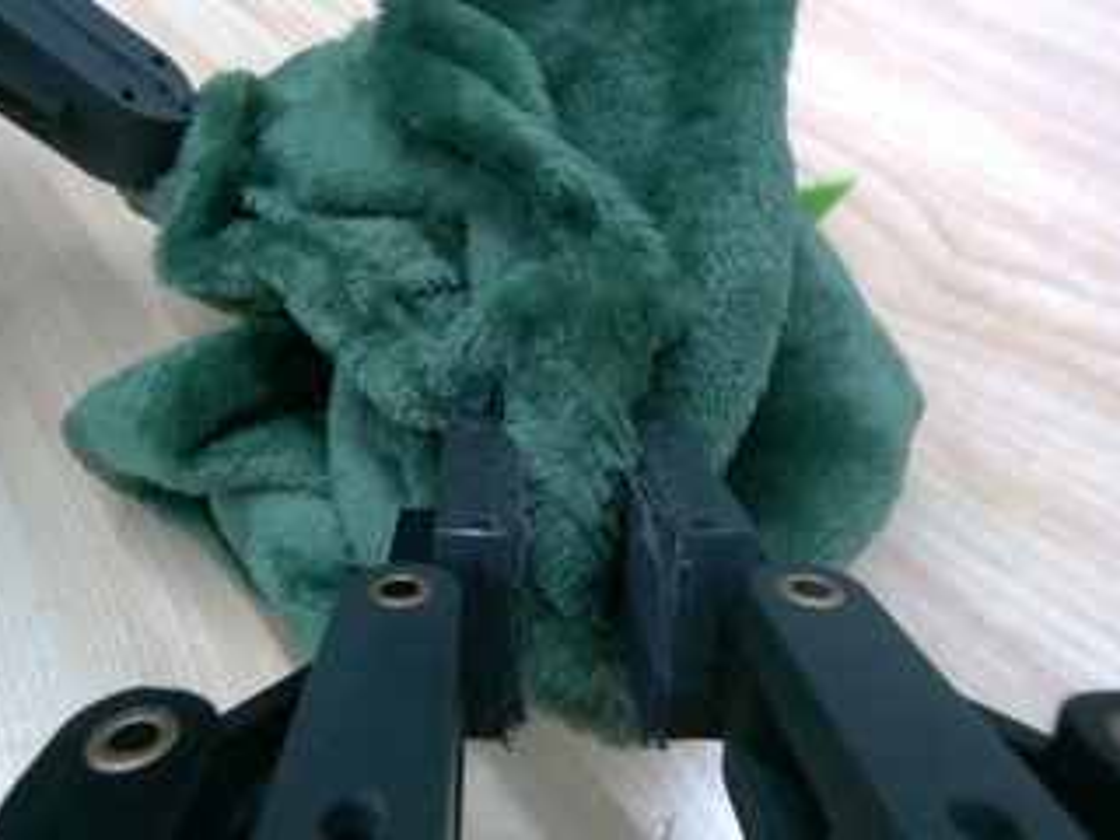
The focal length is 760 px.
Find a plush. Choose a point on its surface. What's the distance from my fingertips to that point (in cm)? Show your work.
Where the fingertips would meet: at (552, 463), depth ~ 11.2 cm
Plush: at (491, 225), depth ~ 10.2 cm
Ahead = object depth - fingertip depth = 10.2 - 11.2 = -1.0 cm
Right of the fingertips ~ -0.9 cm
Down from the fingertips ~ -3.3 cm
Distance = sqrt(ahead**2 + right**2 + down**2) = sqrt((-1.0)**2 + (-0.9)**2 + (-3.3)**2) = 3.6 cm
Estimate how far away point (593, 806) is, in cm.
12.7
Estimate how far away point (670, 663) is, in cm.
7.4
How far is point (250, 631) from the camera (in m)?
0.153
